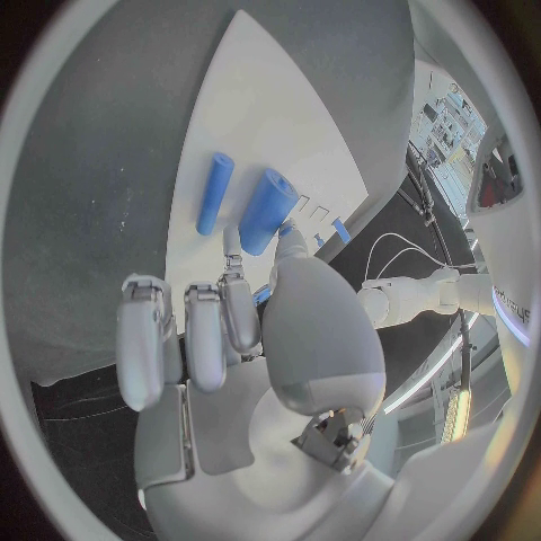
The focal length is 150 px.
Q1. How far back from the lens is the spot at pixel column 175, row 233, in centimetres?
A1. Roughly 11.2 centimetres from the viewpoint.

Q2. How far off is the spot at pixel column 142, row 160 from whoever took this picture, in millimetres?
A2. It's about 61 millimetres away.

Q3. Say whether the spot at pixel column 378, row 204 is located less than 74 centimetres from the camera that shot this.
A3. yes

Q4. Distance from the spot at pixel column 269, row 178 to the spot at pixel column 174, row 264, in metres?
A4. ~0.112 metres

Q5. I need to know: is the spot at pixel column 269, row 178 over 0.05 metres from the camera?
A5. yes

